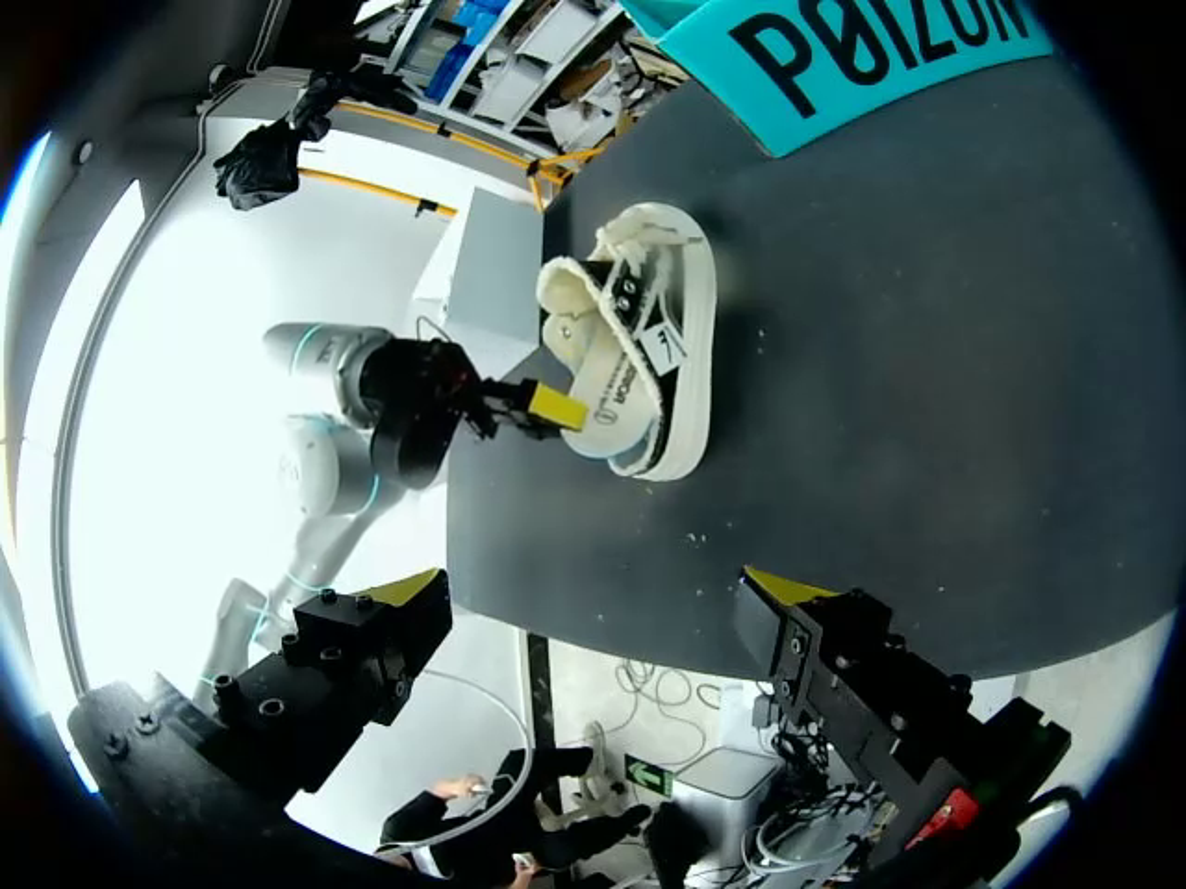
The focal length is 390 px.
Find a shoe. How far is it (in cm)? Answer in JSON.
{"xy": [632, 310], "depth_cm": 26.5}
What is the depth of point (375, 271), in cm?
154.0
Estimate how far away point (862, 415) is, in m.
0.198
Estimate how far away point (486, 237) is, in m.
0.524
